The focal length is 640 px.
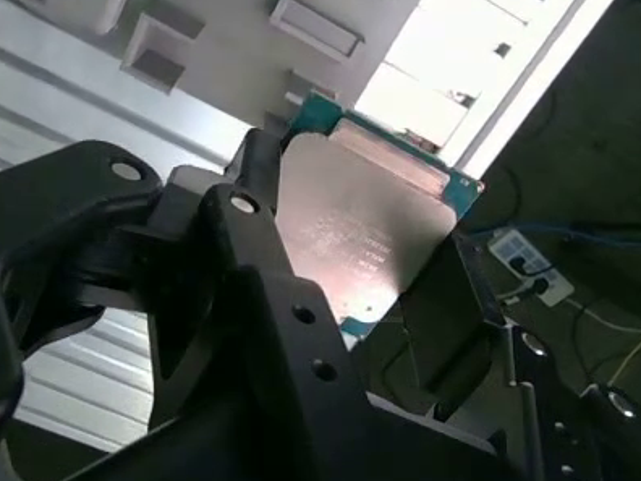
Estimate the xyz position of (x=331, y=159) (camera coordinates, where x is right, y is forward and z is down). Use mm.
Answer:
(2, 138, -17)

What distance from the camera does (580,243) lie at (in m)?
1.412

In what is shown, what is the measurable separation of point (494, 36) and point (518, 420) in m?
0.359

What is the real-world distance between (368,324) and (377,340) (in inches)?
56.72

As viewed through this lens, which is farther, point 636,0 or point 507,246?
point 507,246

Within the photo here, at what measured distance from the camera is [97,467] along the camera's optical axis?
6.4cm

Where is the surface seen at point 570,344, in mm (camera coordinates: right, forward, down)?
(626, 1605, 260)

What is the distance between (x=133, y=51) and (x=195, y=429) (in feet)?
1.112

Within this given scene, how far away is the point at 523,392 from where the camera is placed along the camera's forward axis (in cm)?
9.9

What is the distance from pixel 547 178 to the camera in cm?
134.4

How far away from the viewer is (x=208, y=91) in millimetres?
421

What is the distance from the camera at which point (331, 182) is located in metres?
0.140

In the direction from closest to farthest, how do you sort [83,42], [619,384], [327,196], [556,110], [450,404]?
1. [450,404]
2. [327,196]
3. [83,42]
4. [556,110]
5. [619,384]

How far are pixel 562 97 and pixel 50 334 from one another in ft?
4.259

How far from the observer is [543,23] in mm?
401

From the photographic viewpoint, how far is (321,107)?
5.31 inches

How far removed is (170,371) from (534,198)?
136.1 centimetres

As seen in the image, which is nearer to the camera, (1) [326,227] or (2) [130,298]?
(2) [130,298]

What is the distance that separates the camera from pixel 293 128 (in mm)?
138

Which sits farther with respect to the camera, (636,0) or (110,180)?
(636,0)

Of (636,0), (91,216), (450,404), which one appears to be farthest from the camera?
(636,0)

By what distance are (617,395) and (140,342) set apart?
0.483 meters

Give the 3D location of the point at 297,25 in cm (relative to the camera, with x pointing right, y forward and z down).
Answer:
(-1.4, 38.7, -13.0)
